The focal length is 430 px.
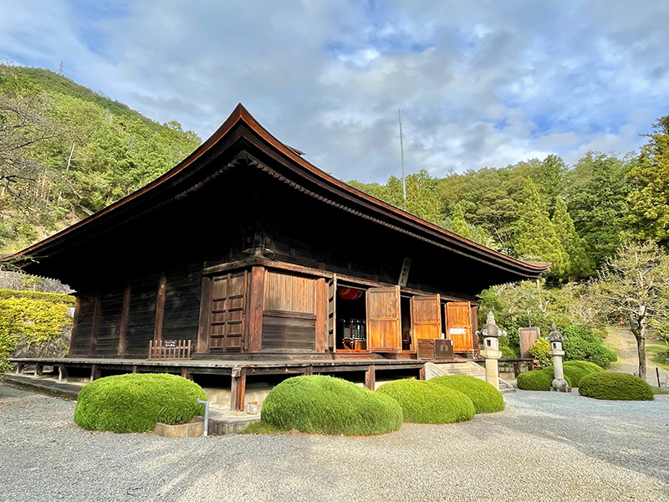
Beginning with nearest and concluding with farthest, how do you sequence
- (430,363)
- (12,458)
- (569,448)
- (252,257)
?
(12,458), (569,448), (252,257), (430,363)

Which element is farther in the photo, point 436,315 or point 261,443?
point 436,315

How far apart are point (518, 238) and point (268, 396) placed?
30.4m

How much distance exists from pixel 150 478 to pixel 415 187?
36574mm

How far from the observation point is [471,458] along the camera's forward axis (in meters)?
4.43

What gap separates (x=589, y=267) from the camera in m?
29.5

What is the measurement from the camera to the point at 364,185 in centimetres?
4512

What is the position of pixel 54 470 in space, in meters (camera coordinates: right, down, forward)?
(-2.39, 1.87, 3.65)

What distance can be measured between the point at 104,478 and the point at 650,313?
20.8 metres

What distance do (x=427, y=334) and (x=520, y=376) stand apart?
3.87 m

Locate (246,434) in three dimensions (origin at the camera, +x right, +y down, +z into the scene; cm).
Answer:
(-106, 221, 515)

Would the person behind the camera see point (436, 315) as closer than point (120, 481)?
No

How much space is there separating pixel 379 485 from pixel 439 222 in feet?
98.2

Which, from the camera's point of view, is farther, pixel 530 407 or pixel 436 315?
pixel 436 315

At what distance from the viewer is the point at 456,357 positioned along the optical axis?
1202cm

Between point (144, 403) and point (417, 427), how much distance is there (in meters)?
3.69

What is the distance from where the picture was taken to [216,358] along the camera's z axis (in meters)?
7.82

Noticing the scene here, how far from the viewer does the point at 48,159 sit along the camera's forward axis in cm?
3000

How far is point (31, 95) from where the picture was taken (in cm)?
997

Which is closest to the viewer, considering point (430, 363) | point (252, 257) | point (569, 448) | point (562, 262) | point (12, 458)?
point (12, 458)

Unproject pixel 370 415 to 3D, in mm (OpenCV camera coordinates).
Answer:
(447, 2069, 5383)

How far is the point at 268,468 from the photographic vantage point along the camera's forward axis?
3785 mm

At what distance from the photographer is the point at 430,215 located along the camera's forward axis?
3088cm
